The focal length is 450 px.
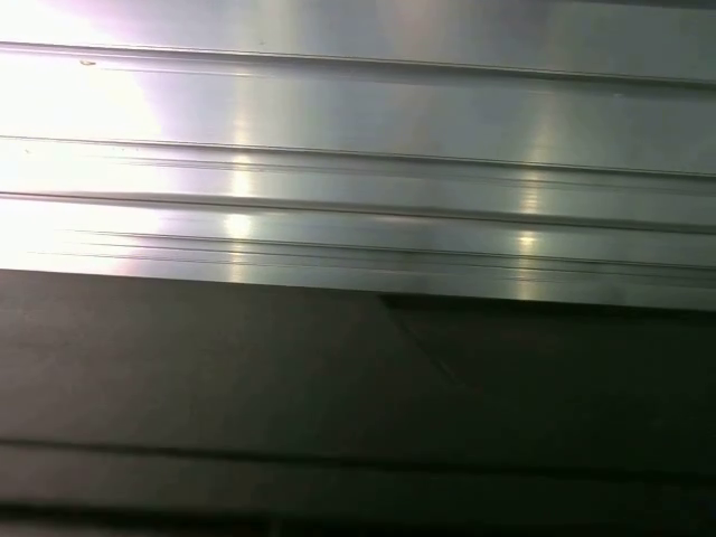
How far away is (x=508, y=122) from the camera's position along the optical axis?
0.615 ft

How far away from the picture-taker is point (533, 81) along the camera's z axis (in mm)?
187

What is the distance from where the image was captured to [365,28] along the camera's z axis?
0.605ft

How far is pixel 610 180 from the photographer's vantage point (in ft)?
0.654

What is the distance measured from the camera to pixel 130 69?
18.8 cm

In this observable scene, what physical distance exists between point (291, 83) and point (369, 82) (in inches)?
1.31

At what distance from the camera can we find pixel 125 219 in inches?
8.10

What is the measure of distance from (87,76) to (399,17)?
0.445 ft

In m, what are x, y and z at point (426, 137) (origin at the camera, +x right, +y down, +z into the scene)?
(0.030, -0.060, 0.189)

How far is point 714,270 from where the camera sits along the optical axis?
0.215 metres

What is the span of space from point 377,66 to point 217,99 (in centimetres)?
7.0

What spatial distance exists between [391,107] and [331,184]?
4.1 centimetres

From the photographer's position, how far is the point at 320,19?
18.4cm

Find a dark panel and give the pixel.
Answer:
[281, 379]

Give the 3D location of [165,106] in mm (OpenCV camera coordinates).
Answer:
(-82, -73, 189)
